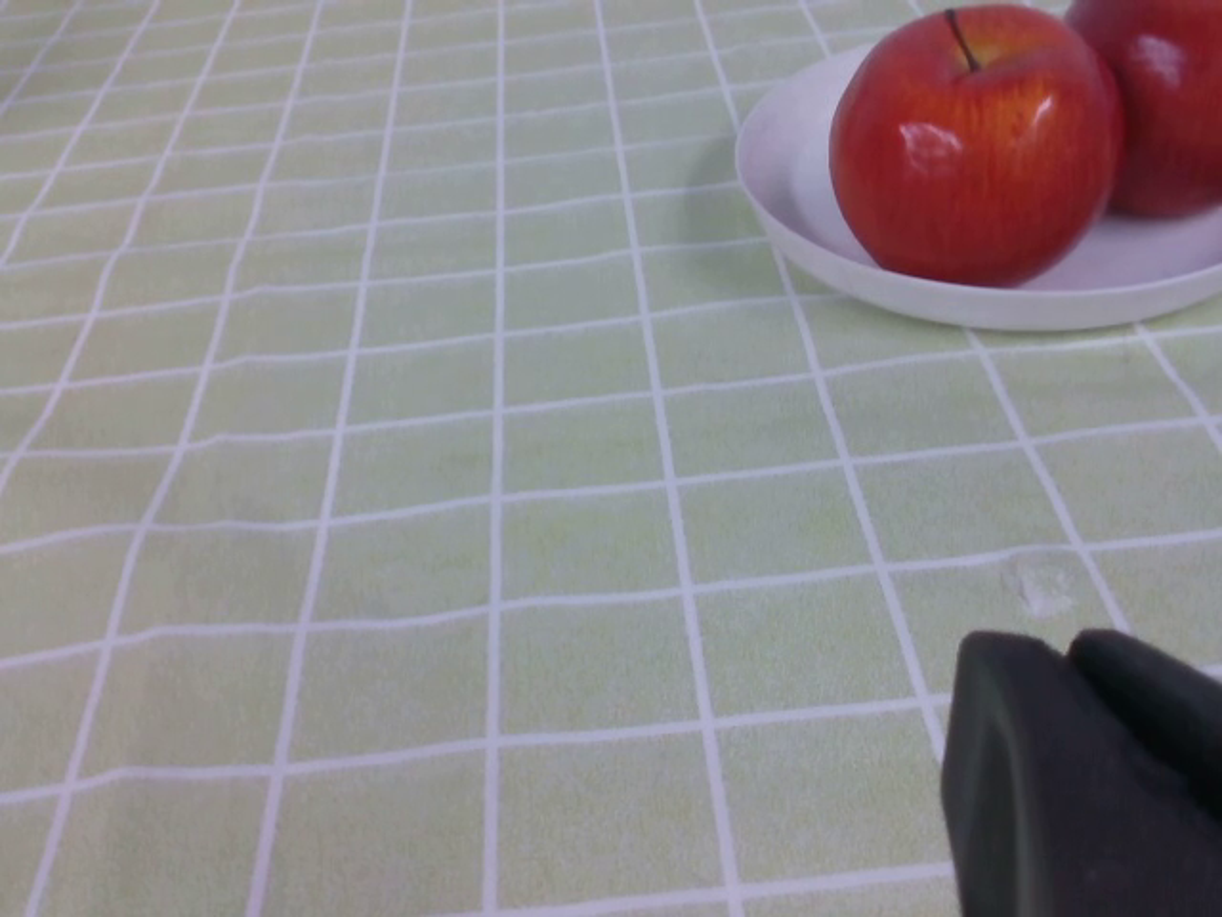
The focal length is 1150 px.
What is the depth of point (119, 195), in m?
0.484
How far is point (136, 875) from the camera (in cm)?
24.9
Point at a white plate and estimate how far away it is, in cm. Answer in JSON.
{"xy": [1135, 268], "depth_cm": 35.9}
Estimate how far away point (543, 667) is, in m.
0.277
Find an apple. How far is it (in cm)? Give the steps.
Pixel: (978, 123)
Endpoints: (831, 131), (1120, 155)
Size in the image = √((1120 − 831)² + (155 − 131)²) = 290 px
Physical size ≈ 7.9 cm
Depth = focal length × physical size / size in the image = 1150 × 7.9 / 290 = 31.3 cm
